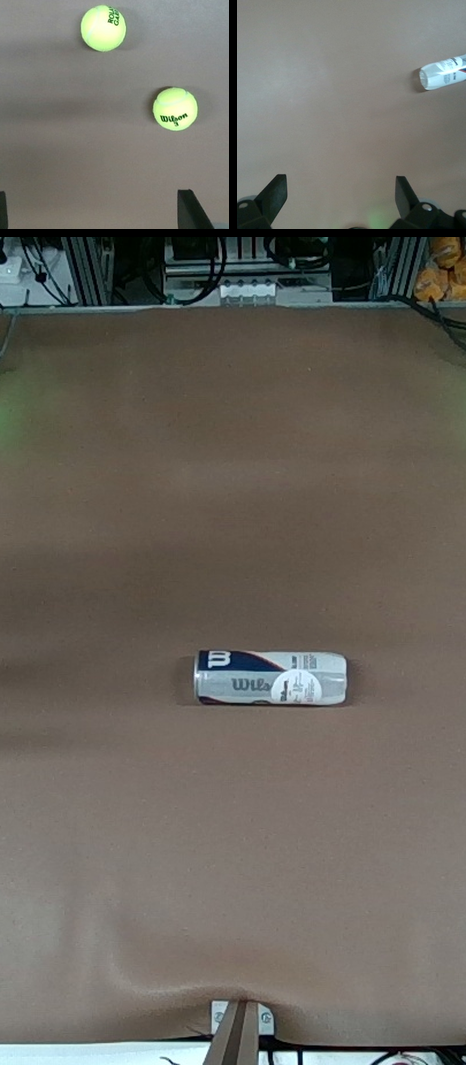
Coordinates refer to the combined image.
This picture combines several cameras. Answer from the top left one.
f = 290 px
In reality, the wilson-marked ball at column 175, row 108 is 7 cm wide.
